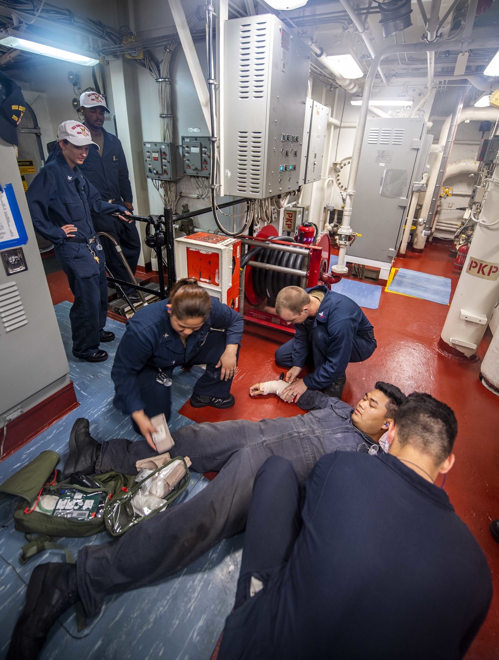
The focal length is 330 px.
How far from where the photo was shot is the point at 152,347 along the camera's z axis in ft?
6.69

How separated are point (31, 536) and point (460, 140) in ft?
31.0

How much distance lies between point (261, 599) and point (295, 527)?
0.27m

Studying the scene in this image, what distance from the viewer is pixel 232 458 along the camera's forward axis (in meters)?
1.76

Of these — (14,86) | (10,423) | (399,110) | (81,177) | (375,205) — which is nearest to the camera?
(14,86)

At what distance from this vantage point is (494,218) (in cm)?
300

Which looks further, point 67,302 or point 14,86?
point 67,302

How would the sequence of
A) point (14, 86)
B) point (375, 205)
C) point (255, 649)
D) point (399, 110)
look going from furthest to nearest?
point (399, 110) > point (375, 205) > point (14, 86) > point (255, 649)

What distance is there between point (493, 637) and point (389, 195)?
508 cm

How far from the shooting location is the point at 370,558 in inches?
35.7

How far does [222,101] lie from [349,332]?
225 cm

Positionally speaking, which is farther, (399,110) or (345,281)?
(399,110)

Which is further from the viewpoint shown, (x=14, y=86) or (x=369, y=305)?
(x=369, y=305)

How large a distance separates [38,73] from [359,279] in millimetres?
5851

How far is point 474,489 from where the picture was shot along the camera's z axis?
219cm

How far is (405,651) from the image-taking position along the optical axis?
2.78ft

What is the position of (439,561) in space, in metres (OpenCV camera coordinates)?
(0.51, 0.62, 0.90)

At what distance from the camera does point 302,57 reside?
3168mm

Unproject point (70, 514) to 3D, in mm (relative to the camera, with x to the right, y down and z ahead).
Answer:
(-923, 950, 1723)

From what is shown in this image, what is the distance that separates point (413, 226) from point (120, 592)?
7794 mm

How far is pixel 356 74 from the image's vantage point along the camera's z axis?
4.33 metres

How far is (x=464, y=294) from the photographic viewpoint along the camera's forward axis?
3.33m

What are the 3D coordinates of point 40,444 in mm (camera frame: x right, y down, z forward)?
(-1400, 766, 2238)
